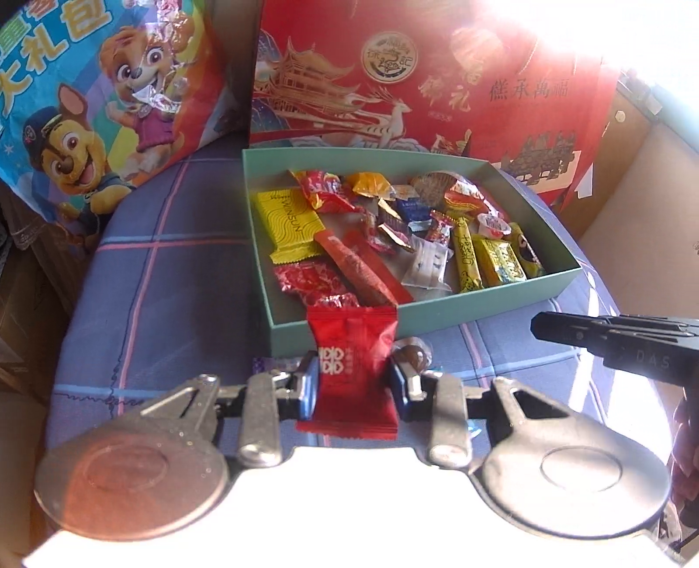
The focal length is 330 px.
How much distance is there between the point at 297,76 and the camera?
13.27 inches

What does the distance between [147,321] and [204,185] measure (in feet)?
0.675

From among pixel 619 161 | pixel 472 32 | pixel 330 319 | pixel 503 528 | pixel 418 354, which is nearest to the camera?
pixel 503 528

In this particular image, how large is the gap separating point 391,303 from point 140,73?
15.34 inches

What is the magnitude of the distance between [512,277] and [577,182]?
2.356 ft

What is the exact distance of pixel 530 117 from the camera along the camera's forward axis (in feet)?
1.776

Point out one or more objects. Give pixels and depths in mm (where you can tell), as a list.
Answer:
- red snack packet (353, 363): 146 mm
- plaid cloth (166, 271): 284 mm
- green box (494, 308): 319 mm
- brown jelly cup (413, 354)

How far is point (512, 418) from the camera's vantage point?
70mm

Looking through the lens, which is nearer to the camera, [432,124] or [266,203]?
[266,203]

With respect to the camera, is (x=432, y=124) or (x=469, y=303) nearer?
(x=469, y=303)

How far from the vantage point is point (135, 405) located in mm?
200

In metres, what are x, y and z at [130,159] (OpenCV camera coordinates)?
(-0.282, -0.155, 0.322)

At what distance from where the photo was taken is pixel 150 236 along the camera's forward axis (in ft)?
1.006

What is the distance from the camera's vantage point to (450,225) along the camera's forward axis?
380 millimetres

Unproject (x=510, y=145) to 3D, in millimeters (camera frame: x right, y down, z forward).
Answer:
(339, -291, 596)

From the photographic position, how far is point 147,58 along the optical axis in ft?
0.848

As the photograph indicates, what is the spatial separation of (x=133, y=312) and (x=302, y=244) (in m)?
0.176

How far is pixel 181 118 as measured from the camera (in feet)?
1.122
